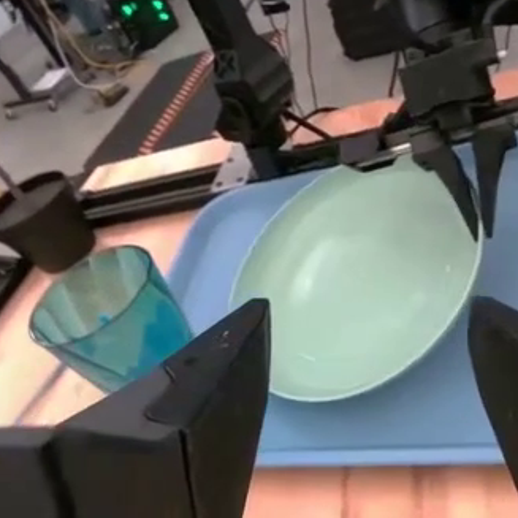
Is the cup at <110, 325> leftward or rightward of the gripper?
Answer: Left.
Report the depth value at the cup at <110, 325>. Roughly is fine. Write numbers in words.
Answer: Thirty-three centimetres.
